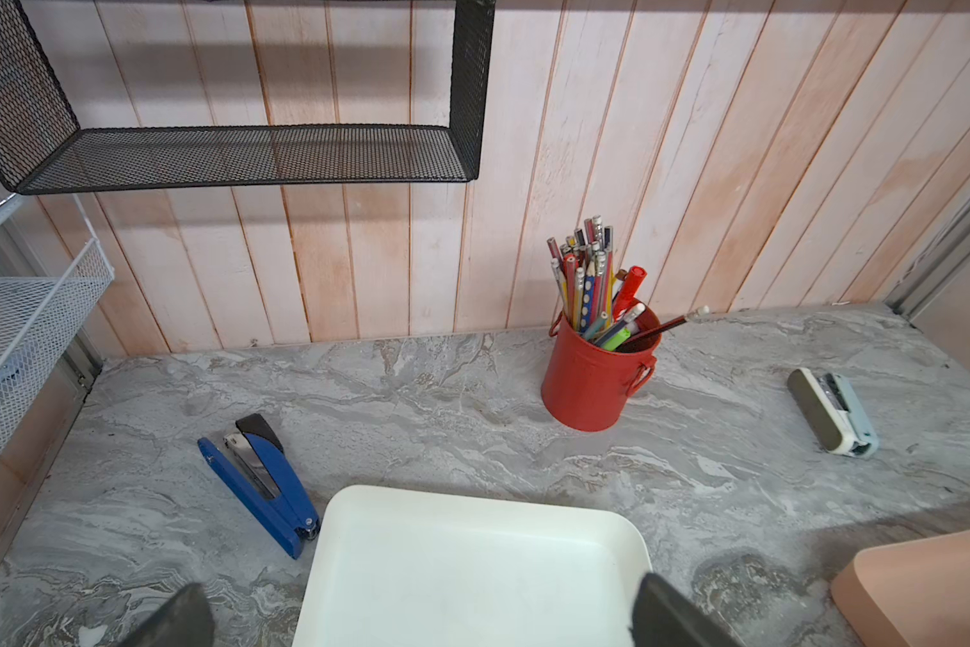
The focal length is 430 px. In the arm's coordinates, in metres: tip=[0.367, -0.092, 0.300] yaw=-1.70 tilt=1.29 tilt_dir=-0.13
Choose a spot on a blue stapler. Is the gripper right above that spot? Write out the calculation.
Blue stapler: pixel (260, 483)
Going straight down, the gripper lands: below the picture
Gap right in the picture ≈ -0.148 m
Gap up in the picture ≈ 0.178 m
Picture right, in the arm's axes = (cos(yaw), sin(yaw)) = (cos(-1.70), sin(-1.70)) = (-0.129, -0.992)
Picture up, in the arm's axes = (-sin(yaw), cos(yaw)) = (0.992, -0.129)
Move = gap right × picture right + gap up × picture up = -0.148 × (-0.129, -0.992) + 0.178 × (0.992, -0.129) = (0.196, 0.124) m
New position = tip + move = (0.367, -0.092) + (0.196, 0.124) = (0.563, 0.032) m
Distance to move = √(0.196² + 0.124²) = 0.232 m
Lined up (within 0.02 m)? 0.232 ≥ 0.02, so no
